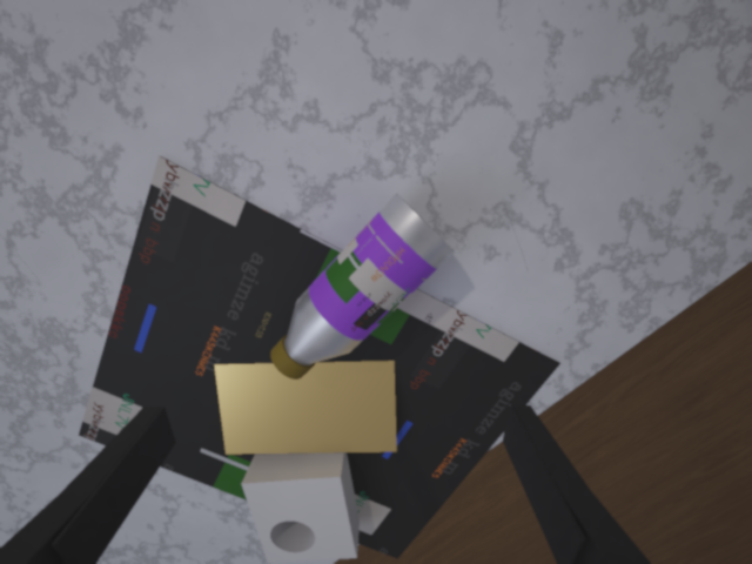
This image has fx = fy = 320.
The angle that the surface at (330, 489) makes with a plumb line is 90 degrees.
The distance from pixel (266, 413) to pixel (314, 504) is 0.086 meters.
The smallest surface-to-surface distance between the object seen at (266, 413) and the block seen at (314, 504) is 0.005 meters.
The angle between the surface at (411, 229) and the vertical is 73 degrees.
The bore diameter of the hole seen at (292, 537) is 0.040 meters.
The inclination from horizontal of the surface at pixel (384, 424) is 9 degrees.
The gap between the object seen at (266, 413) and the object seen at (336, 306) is 0.017 meters.
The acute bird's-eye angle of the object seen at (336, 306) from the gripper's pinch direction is 47 degrees.
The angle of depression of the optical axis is 71 degrees.
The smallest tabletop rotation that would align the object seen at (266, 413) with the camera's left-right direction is 2 degrees.
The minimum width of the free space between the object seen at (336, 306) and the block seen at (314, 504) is 0.094 meters.
